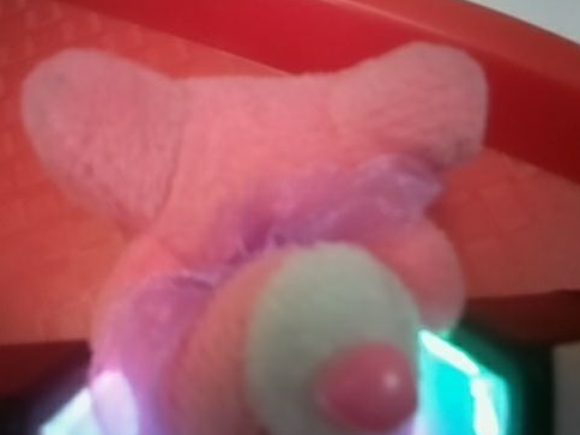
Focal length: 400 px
In camera coordinates, pixel (64, 10) has a depth of 9.0 cm.
The depth at pixel (174, 28) is 8.6 cm.
From the lens, pixel (313, 64) is about 8.0 cm away.
The estimated depth of pixel (412, 55) from the camera is 7.0 cm.
The distance from the camera to pixel (525, 130) is 7.4 cm.
